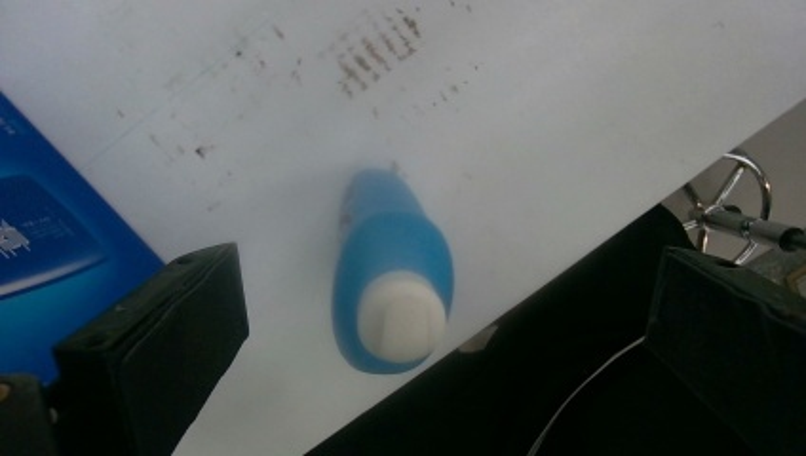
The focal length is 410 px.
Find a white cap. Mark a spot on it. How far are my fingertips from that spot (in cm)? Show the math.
Where the fingertips would meet: at (438, 255), depth ≈ 11.4 cm
White cap: at (392, 276), depth ≈ 15.6 cm
Forward = object depth - fingertip depth = 15.6 - 11.4 = 4.2 cm
Right of the fingertips ≈ -1.4 cm
Down from the fingertips ≈ 1.1 cm
Total distance = sqrt(forward^2 + right^2 + down^2) = sqrt(4.2^2 + (-1.4)^2 + 1.1^2) = 4.6 cm
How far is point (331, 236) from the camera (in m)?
0.330
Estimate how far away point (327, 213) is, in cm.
32.5
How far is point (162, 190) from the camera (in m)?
0.306
